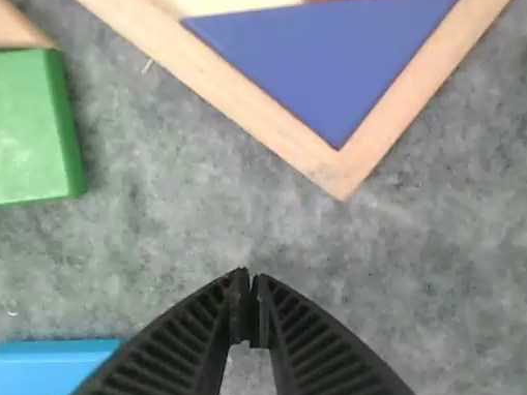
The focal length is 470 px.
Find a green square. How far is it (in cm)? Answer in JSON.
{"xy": [9, 134], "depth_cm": 11.6}
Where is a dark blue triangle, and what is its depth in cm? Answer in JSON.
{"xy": [349, 55], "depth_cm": 11.7}
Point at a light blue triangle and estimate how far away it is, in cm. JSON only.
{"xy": [46, 375], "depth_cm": 12.8}
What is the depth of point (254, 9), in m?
0.115
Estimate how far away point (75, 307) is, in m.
0.134
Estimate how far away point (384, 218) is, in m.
0.132
